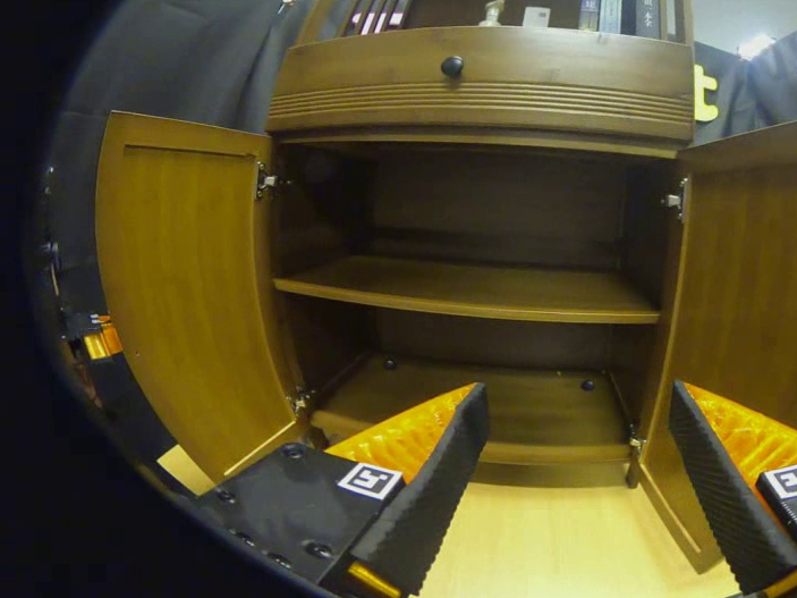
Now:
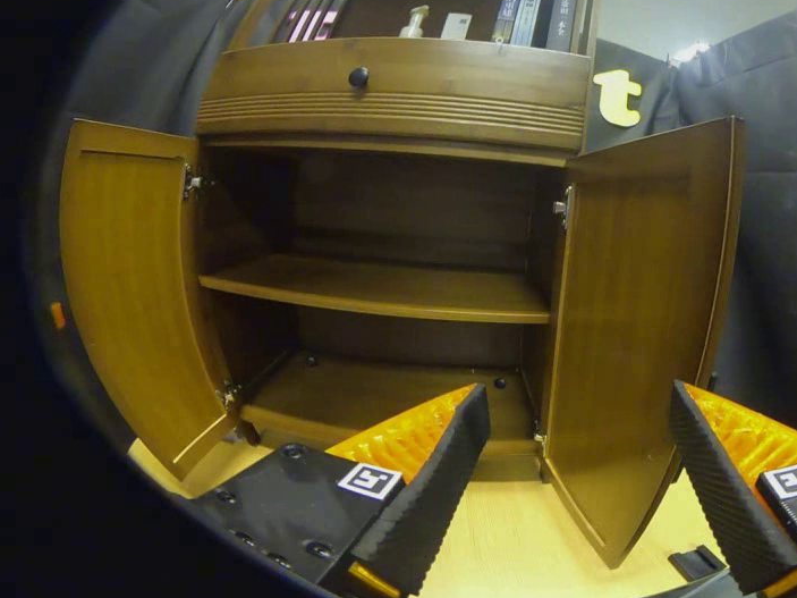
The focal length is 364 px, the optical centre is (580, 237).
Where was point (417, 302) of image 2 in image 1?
[518, 303]
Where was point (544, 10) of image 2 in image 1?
[628, 1]
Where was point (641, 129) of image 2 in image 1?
[720, 124]
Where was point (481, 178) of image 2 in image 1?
[571, 175]
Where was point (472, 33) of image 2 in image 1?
[556, 26]
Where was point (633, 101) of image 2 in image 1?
[709, 95]
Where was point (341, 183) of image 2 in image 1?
[424, 182]
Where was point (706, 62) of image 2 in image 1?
[780, 54]
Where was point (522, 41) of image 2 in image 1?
[612, 31]
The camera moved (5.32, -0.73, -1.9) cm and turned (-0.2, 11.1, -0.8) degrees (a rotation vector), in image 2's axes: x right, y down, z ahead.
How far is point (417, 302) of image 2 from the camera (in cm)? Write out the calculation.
Same point in image 1: (518, 303)
Lens distortion: too large to triangulate
Depth ≈ 45.5 cm
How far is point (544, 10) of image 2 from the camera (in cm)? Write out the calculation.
Same point in image 1: (628, 1)
Lens distortion: too large to triangulate
Depth ≈ 53.2 cm
